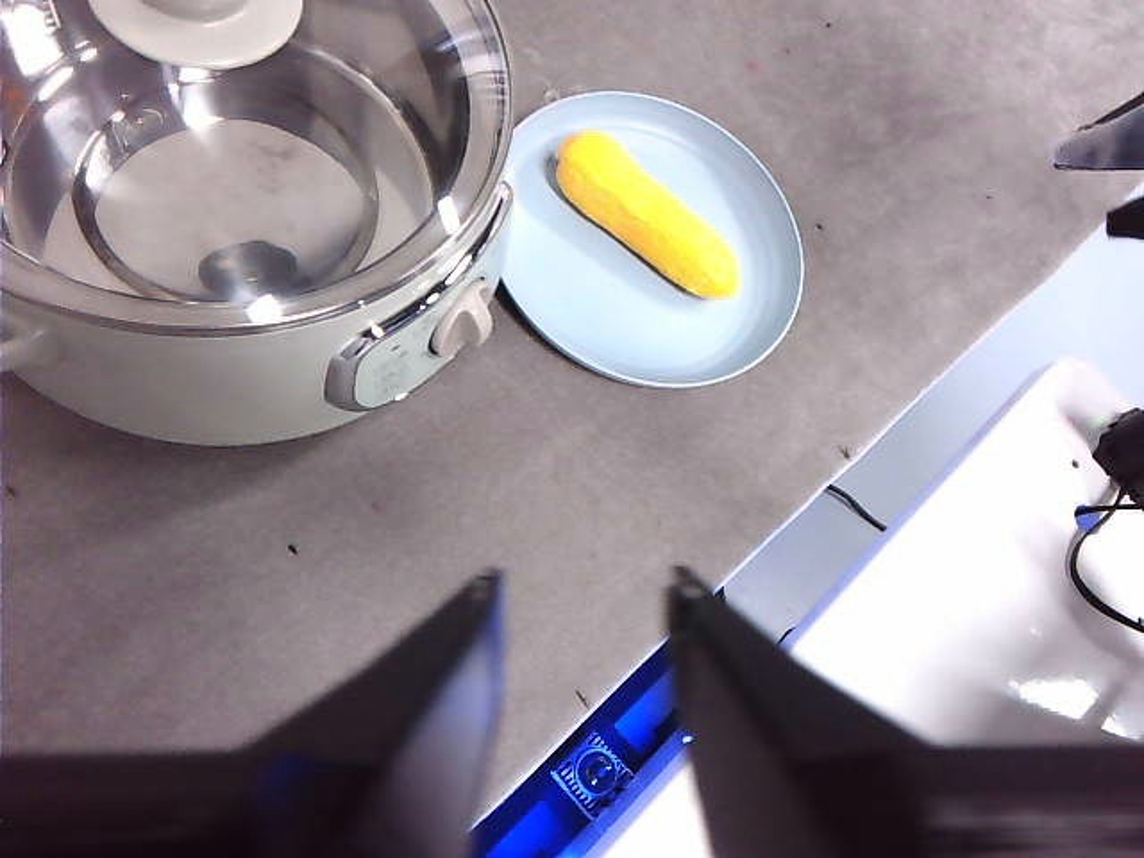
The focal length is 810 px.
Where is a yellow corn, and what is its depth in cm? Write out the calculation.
Position in the image: (605, 183)
Opposite edges: (563, 142), (730, 296)
Size in the image = sqrt((730 - 563)^2 + (296 - 142)^2) = 227 px
Actual size ≈ 13.6 cm
Depth = focal length * actual size / size in the image = 810 * 13.6 / 227 = 48.5 cm
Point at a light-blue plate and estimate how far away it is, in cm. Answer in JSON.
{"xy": [581, 286], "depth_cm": 47.3}
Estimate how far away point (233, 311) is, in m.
0.281
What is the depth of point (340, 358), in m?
0.318
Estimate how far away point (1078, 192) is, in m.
0.617
